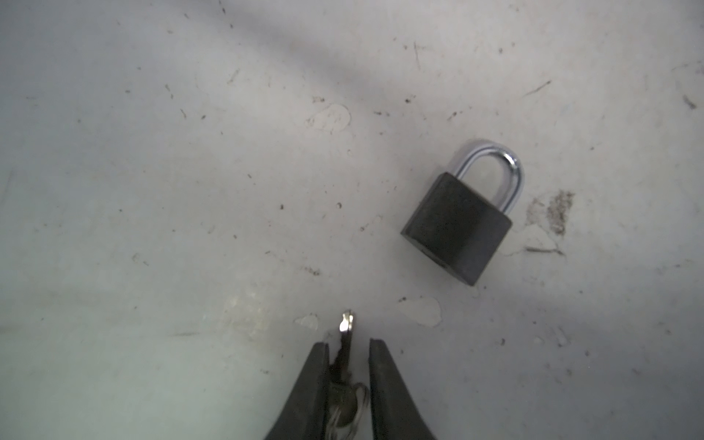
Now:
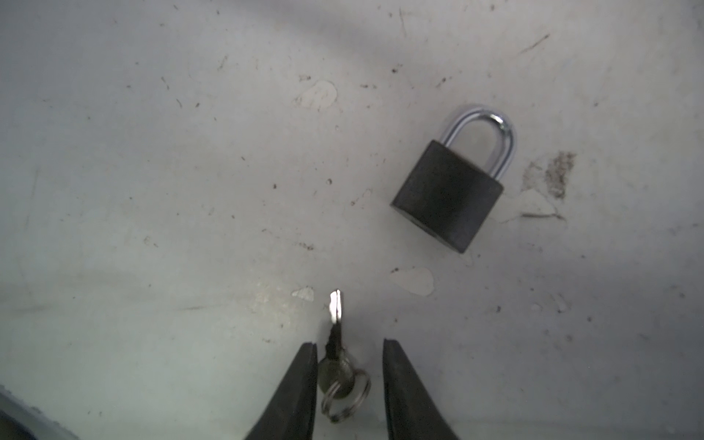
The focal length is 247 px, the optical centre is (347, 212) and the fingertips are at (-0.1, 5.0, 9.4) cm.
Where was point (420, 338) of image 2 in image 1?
[425, 370]
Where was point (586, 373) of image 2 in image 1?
[584, 408]
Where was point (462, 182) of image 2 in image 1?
[473, 215]
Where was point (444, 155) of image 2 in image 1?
[457, 188]
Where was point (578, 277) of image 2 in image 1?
[577, 311]
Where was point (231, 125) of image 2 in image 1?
[239, 141]
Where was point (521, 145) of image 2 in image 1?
[526, 181]
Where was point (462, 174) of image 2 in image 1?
[474, 207]
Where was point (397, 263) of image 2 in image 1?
[404, 292]
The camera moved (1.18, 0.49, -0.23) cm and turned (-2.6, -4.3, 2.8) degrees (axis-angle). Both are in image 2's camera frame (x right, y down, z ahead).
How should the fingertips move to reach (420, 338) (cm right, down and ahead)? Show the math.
Same point in image 1: (425, 370)
Lens distortion: small
Without the rotation = (425, 370) rotated by (2.6, 4.3, -2.8) degrees = (451, 354)
Shift in x = 451 - 420 = 31 px
Pixels from centre = 451 - 347 = 104 px
Depth = (focal length × move right - pixels from centre × move ahead) / shift = (247 × 1.18 - 104 × (-0.23)) / 31 = (291.46 - (-23.92)) / 31 = 315.38 / 31 = 10.2 cm
Right of the camera ≈ 3.0 cm
Down from the camera ≈ 4.9 cm
From the fingertips = (right, down, depth) - fingertips = (3.0, 4.9, 10.2) - (-0.1, 5.0, 9.4) = (3.1, -0.1, 0.8) cm
Is that point where the fingertips would close? maybe
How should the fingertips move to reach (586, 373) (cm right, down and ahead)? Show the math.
Same point in image 1: (584, 408)
Lens distortion: small
Without the rotation = (584, 408) rotated by (2.6, 4.3, -2.8) degrees = (623, 392)
Shift in x = 623 - 586 = 37 px
Pixels from centre = 623 - 347 = 276 px
Depth = (focal length × move right - pixels from centre × move ahead) / shift = (247 × 1.18 - 276 × (-0.23)) / 37 = (291.46 - (-63.48)) / 37 = 354.94 / 37 = 9.6 cm
Right of the camera ≈ 9.3 cm
Down from the camera ≈ 5.8 cm
From the fingertips = (right, down, depth) - fingertips = (9.3, 5.8, 9.6) - (-0.1, 5.0, 9.4) = (9.4, 0.8, 0.2) cm
Is that point where the fingertips would close? no
